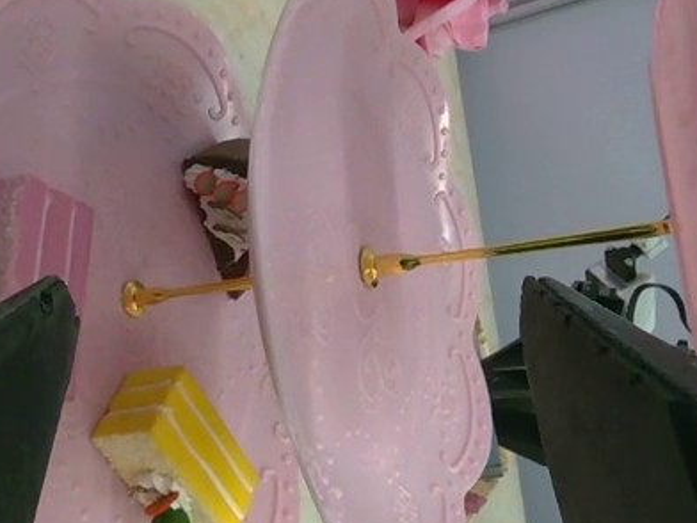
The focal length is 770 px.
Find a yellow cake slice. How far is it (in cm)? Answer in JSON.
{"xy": [178, 449], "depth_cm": 26.7}
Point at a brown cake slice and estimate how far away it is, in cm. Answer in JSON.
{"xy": [219, 194], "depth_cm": 34.4}
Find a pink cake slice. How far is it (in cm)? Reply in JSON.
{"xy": [27, 235], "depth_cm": 23.0}
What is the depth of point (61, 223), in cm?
24.3
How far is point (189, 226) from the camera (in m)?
0.347
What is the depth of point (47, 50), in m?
0.286
